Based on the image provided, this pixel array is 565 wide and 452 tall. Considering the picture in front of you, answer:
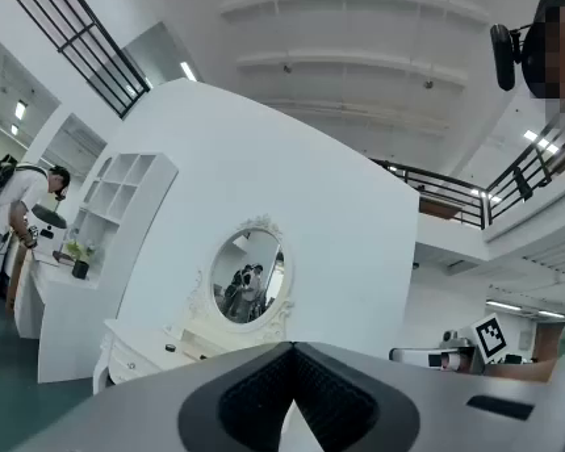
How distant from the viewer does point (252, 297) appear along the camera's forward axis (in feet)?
3.595

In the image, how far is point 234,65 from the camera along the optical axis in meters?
4.215

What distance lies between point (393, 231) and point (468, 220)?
9.567 ft

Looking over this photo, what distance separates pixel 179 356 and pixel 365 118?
5.517 metres

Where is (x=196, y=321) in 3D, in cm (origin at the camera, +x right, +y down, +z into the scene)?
(-52.7, 56.2, 107.1)

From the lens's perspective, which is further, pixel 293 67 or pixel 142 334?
pixel 293 67

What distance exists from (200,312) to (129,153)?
63.01 inches

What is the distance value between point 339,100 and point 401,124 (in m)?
1.586

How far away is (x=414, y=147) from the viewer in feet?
14.319

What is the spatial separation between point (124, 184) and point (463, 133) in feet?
19.832

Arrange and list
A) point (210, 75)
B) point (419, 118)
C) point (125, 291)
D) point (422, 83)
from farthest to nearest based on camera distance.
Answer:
point (210, 75) → point (419, 118) → point (422, 83) → point (125, 291)

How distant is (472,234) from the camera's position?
2.386 metres

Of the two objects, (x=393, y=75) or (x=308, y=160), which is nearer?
(x=308, y=160)

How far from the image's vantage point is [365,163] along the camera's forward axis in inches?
51.25

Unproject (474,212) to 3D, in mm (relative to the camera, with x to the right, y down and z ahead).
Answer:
(3330, -320, 2576)

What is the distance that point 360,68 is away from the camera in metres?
3.429

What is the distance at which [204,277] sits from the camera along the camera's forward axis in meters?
1.166

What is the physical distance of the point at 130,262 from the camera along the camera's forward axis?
135.2 centimetres

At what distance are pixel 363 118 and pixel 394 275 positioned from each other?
4.774m

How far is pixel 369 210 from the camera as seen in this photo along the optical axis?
1.152m

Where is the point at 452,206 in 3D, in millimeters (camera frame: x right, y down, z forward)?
(2850, -384, 2679)

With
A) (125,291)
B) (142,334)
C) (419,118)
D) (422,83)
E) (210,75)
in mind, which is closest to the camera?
(142,334)

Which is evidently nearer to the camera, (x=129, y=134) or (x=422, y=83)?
(x=129, y=134)
